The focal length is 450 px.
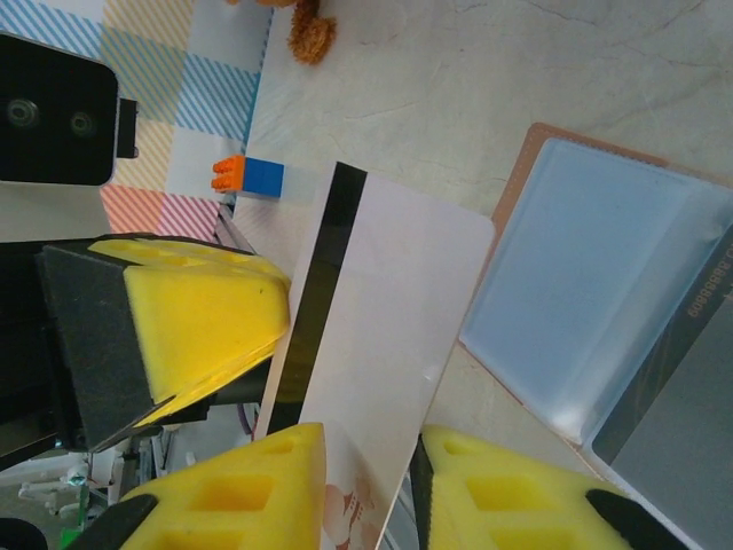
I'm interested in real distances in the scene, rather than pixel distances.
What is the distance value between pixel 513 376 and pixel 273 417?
10.4cm

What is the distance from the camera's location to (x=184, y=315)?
11.0cm

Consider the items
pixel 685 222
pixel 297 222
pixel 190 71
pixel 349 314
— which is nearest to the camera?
pixel 349 314

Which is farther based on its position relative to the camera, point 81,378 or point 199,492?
point 81,378

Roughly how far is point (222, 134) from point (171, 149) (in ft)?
0.221

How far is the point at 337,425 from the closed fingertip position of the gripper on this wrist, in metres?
0.011

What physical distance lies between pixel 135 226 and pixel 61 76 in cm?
49.3

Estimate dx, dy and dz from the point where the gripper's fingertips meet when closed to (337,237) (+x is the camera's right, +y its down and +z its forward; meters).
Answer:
(-0.007, -0.044, 0.011)

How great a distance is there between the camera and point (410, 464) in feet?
0.290

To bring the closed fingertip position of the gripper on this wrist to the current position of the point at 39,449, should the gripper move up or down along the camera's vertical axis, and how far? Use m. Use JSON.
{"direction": "down", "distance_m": 0.019}

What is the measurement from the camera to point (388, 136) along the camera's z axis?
0.289m

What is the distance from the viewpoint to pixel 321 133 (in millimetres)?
372

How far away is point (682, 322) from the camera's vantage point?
5.27 inches

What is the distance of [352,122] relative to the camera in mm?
330

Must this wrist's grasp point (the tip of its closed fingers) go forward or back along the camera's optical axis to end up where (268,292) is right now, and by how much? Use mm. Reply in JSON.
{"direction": "forward", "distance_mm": 23}

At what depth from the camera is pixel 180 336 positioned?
0.109 m

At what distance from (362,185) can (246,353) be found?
0.052 meters

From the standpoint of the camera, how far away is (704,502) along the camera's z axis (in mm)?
126

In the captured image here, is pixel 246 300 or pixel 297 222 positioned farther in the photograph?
pixel 297 222

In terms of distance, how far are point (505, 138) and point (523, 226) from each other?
0.051 meters

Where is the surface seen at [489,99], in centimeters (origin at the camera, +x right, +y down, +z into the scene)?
(6.3, -8.7, 21.8)

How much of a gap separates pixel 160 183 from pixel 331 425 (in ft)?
1.836

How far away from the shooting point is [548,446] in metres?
0.178

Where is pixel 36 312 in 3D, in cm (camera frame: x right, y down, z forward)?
(-9.6, 1.1, 13.2)

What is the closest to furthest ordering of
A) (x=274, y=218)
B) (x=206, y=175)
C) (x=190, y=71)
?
1. (x=274, y=218)
2. (x=190, y=71)
3. (x=206, y=175)

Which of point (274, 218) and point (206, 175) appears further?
point (206, 175)

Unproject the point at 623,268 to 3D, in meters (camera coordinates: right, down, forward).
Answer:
(0.086, -0.003, 0.147)
